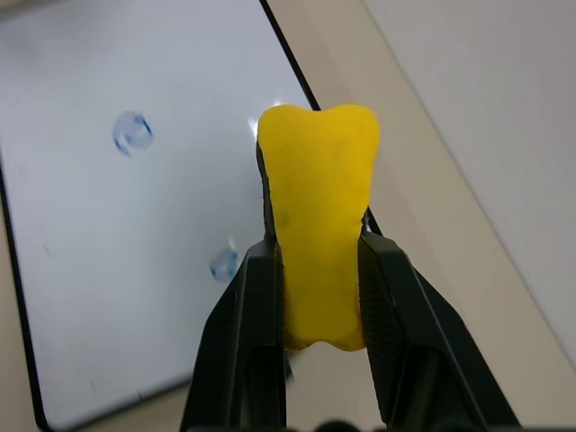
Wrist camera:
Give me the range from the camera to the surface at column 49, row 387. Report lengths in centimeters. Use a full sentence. In this image, the depth of the surface at column 49, row 387 is roughly 18.3 cm.
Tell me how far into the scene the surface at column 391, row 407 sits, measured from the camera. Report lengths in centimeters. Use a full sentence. The distance between the lens and the surface at column 391, row 407 is 7.0 cm.
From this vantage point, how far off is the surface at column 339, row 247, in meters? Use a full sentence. The estimated depth of the surface at column 339, row 247 from the camera is 0.090 m.
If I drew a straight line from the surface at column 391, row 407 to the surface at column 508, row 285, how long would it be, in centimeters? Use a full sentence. The estimated distance from the surface at column 508, row 285 to the surface at column 391, row 407 is 19.6 cm.
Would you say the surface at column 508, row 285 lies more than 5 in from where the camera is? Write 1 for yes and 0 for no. 1
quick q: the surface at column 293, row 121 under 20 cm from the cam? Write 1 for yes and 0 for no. 1
